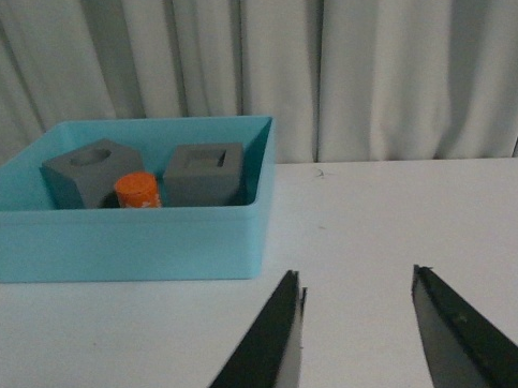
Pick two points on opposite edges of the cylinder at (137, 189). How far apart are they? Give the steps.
Real size: about 4.7 cm
Edge pixels: (115, 189), (158, 189)
Size in the image = 158 - 115 = 43 px
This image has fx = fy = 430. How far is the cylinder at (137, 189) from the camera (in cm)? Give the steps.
Distance = focal length * real size / size in the image = 430 * 4.7 / 43 = 47.0 cm
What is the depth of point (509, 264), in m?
0.49
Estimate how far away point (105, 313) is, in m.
0.44
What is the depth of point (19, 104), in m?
0.64
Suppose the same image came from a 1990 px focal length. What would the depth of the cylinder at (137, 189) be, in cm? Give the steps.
Distance = focal length * real size / size in the image = 1990 * 4.7 / 43 = 217.5 cm
